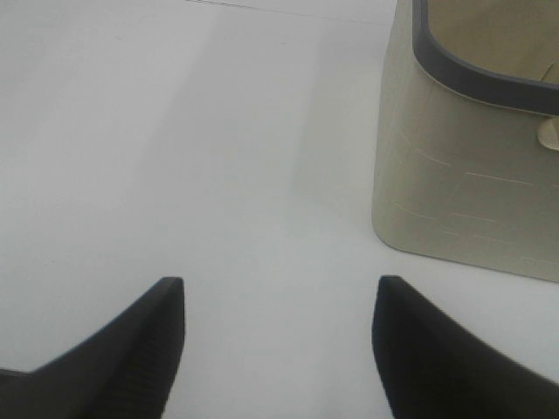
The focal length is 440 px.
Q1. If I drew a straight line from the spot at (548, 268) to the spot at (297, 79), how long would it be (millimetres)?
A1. 345 millimetres

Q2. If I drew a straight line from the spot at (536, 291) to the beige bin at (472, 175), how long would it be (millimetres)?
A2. 160 millimetres

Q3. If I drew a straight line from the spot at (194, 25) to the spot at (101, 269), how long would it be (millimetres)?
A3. 386 millimetres

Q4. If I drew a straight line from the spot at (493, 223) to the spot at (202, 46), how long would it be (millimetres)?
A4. 427 millimetres

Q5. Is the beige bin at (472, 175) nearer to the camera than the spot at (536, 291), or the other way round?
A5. The beige bin at (472, 175)

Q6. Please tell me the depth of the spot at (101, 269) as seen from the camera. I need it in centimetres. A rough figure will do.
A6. 38 centimetres

